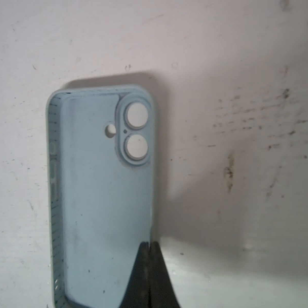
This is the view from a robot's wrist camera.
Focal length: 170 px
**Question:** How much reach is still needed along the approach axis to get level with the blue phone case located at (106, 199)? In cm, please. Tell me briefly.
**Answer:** 2.6 centimeters forward.

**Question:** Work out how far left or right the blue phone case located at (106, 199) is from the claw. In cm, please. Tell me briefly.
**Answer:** 2.6 centimeters to the left.

